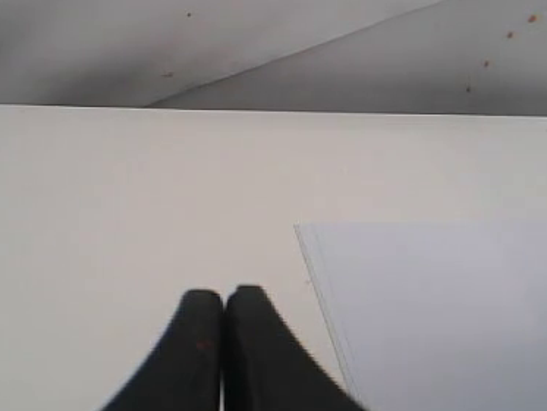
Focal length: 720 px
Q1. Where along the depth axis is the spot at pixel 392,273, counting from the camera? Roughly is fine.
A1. I'd estimate 502 mm.

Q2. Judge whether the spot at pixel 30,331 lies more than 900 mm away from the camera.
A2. No

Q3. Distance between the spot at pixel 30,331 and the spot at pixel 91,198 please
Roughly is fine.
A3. roughly 153 mm

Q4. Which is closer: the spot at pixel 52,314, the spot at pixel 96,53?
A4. the spot at pixel 52,314

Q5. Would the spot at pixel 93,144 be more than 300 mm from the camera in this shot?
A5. Yes

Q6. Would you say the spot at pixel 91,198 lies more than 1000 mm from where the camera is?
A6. No

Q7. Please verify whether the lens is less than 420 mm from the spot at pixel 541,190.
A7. No

